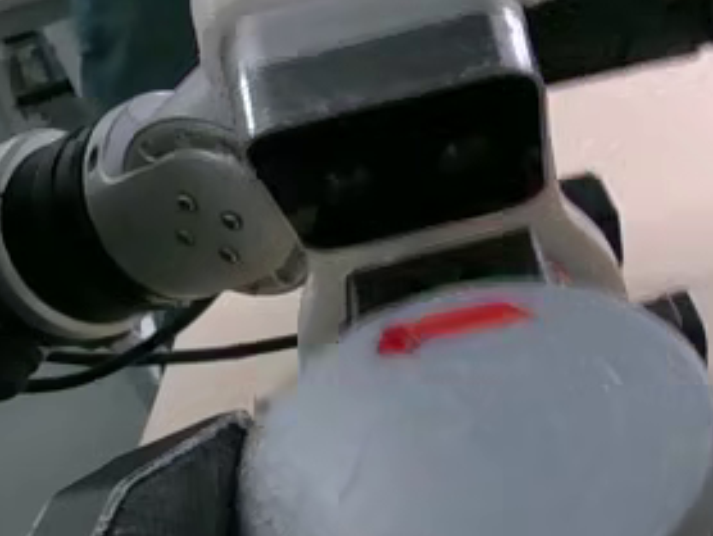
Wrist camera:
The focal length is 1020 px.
In terms of distance to the camera, which is greater: pixel <668, 455> or pixel <514, 57>? Pixel <514, 57>.
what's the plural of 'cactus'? cacti or cactuses
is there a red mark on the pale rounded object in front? yes, there is
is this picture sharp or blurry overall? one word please blurry
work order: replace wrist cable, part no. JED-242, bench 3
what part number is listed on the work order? the part number listed is JED-242.
distance camera pixel <96, 129>
Use cm. 28.2 centimeters.
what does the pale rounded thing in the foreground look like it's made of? it looks like it's made of cloudy plastic.
Given the grey lid at <483, 475> and pixel <11, 155>, return the one closer to the camera. The grey lid at <483, 475>.
What's the camera's distance to pixel <378, 493> in cm? 9.2 centimeters.
